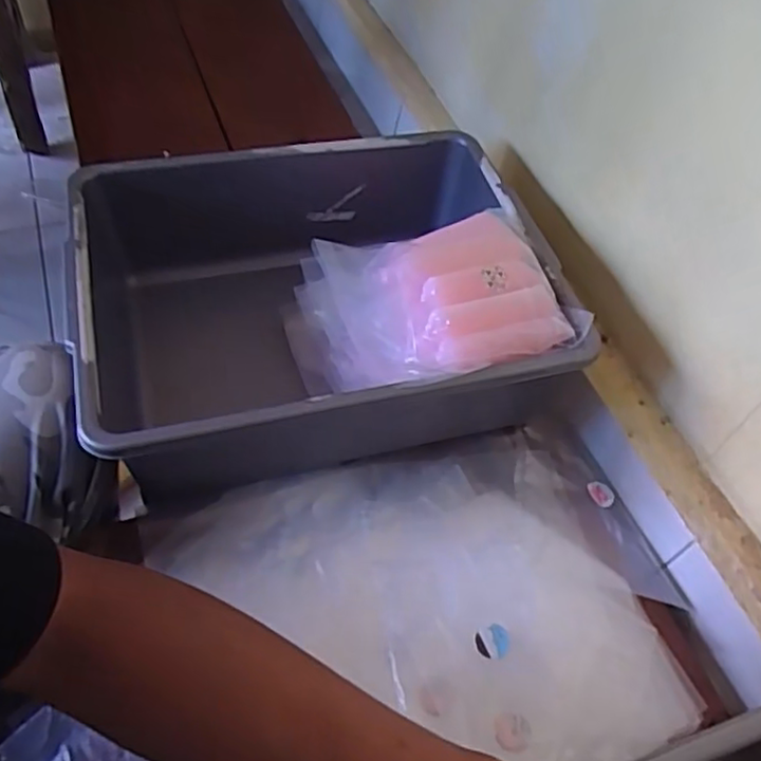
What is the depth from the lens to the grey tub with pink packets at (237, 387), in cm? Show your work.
Opposite edges: (73, 370), (594, 320)
Actual size across the view ≈ 46.9 cm
Size in pixels = √((594 − 73)² + (370 − 320)²) = 523 px
Focal length ≈ 700 px
Distance from the camera = focal length × actual size ÷ size in pixels = 700 × 46.9 ÷ 523 = 62.8 cm
